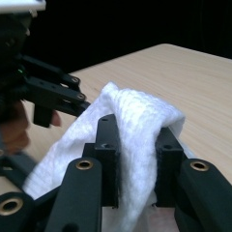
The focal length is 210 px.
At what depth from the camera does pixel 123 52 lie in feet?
3.03

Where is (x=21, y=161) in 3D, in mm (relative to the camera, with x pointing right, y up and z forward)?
(-58, -27, 126)

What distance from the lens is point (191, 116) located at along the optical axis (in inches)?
13.86

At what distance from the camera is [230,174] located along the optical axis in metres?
0.25

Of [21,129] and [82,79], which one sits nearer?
[21,129]

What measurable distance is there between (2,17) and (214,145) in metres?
0.28

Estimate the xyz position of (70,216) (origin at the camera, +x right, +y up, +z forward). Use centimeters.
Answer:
(-1.0, -2.3, 4.7)

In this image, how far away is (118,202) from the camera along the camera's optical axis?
80 millimetres

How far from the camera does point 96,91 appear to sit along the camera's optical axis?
447 mm

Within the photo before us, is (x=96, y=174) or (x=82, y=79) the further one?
(x=82, y=79)

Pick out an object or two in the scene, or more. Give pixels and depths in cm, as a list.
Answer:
- white wipe (135,121): 8.5 cm

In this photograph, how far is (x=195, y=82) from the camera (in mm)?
448

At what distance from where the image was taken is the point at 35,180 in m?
0.10

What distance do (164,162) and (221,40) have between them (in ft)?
5.68

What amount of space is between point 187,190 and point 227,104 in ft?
1.18

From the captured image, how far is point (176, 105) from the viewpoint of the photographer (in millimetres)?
381

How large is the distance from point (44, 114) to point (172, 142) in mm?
149
